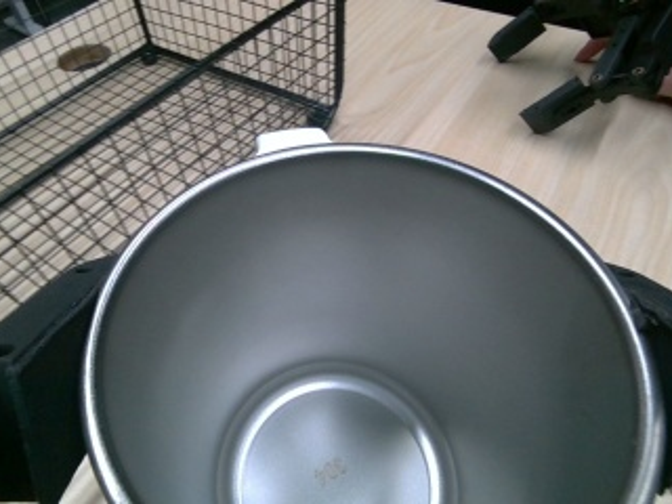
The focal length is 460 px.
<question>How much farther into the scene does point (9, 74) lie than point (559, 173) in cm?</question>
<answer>roughly 9 cm</answer>
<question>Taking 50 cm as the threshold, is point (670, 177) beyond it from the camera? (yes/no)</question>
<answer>no</answer>
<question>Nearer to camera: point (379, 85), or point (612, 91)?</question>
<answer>point (612, 91)</answer>
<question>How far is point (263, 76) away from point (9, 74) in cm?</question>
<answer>roughly 24 cm</answer>
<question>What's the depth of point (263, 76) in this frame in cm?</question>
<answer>roughly 38 cm</answer>
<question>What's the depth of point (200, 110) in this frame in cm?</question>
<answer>roughly 35 cm</answer>
